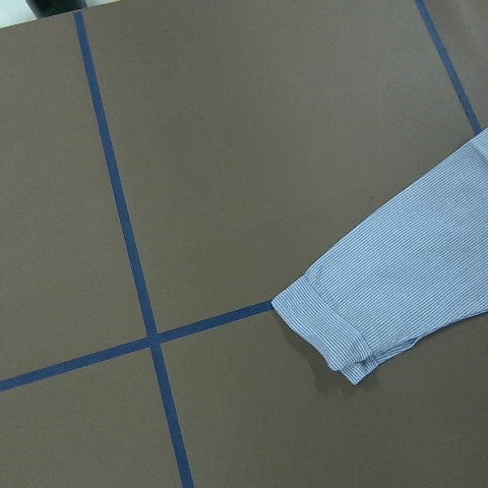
how wide the cuff at <304, 310> is in centimetres? Reply in plain English.
The cuff at <304, 310> is approximately 3.8 centimeters in width.
How far is the cuff at <304, 310> from me, looking through this camera in centimetres? Reply in plain English.
The camera's distance to the cuff at <304, 310> comes out to 47.1 centimeters.
How long is the cuff at <304, 310> in reality in centimetres? Reply in plain English.
The length of the cuff at <304, 310> is about 11.3 centimeters.
